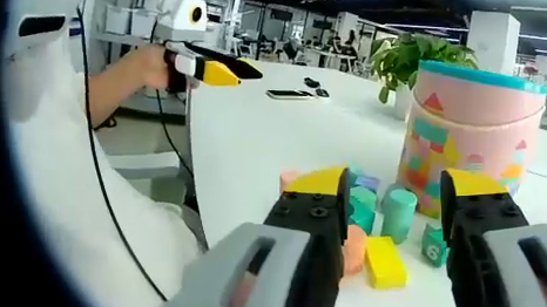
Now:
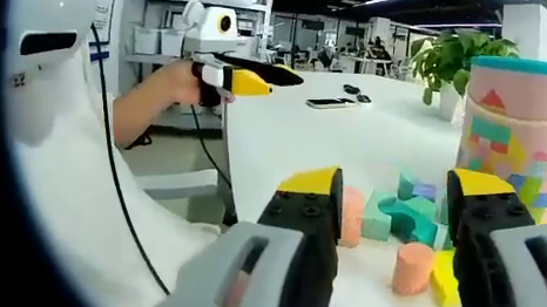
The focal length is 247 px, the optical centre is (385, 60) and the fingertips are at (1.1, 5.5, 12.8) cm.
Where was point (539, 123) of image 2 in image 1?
[474, 128]
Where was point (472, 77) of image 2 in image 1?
[418, 80]
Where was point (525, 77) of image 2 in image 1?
[464, 84]
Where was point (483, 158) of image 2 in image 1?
[422, 157]
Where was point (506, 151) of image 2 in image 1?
[442, 152]
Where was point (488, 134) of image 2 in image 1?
[428, 134]
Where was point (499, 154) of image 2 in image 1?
[437, 153]
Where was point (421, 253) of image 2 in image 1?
[357, 236]
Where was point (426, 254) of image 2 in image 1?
[360, 237]
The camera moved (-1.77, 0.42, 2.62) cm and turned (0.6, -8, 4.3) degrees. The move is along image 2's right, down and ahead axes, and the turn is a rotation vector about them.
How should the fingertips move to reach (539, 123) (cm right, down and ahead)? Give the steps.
Match in image 1: (474, 128)
Lens distortion: too large to triangulate
Depth by eye ≈ 21.4 cm
Right of the camera ≈ 15.9 cm
Down from the camera ≈ 6.5 cm
Offset = (right, down, depth) - fingertips = (15.9, 6.5, 21.4) - (1.1, 5.5, 12.8) = (14.8, 1.0, 8.6) cm
Is that point where the fingertips would close? no
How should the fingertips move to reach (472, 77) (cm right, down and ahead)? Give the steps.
Match in image 1: (418, 80)
Lens distortion: too large to triangulate
Depth by eye ≈ 31.0 cm
Right of the camera ≈ 11.4 cm
Down from the camera ≈ 2.3 cm
Offset = (right, down, depth) - fingertips = (11.4, 2.3, 31.0) - (1.1, 5.5, 12.8) = (10.3, -3.2, 18.2) cm
Is that point where the fingertips would close? no
